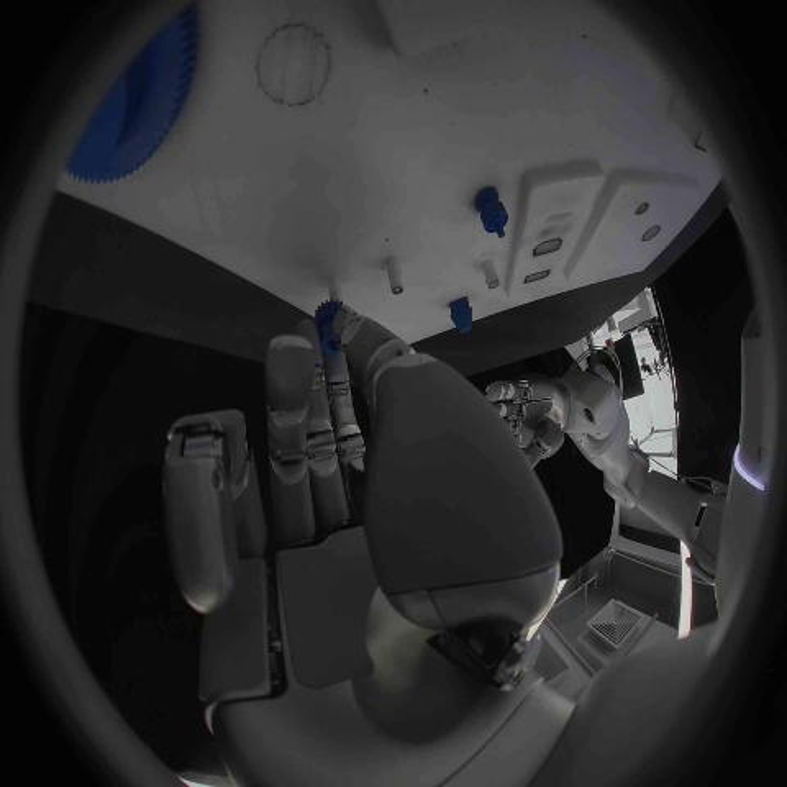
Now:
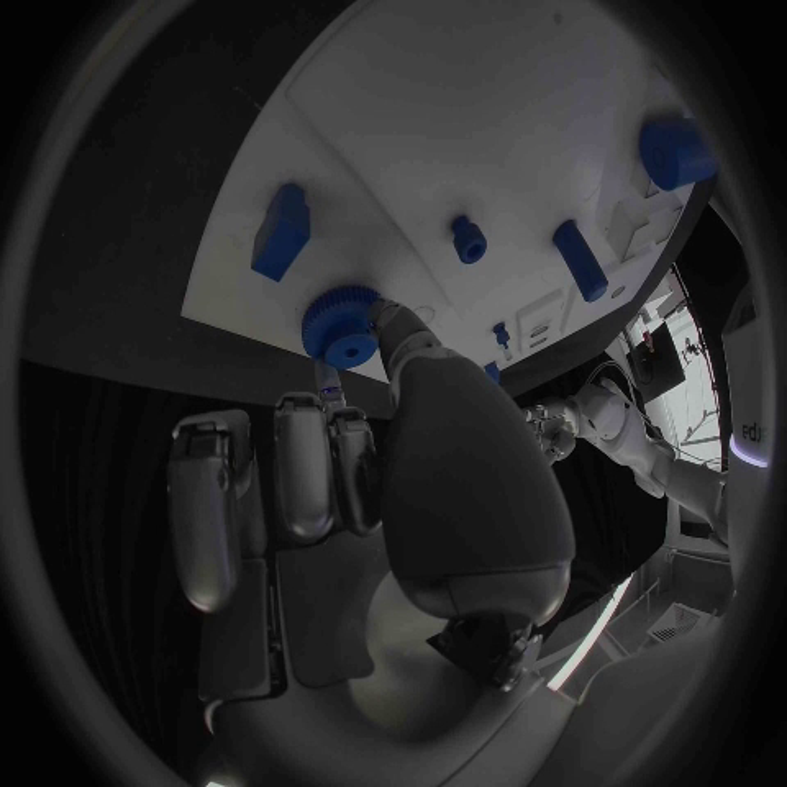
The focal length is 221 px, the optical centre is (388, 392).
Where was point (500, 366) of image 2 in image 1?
[471, 312]
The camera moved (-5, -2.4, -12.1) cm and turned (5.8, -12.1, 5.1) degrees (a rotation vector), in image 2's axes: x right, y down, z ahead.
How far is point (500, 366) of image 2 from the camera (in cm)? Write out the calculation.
Same point in image 1: (471, 312)
Lens distortion: too large to triangulate
Depth ≈ 32.8 cm
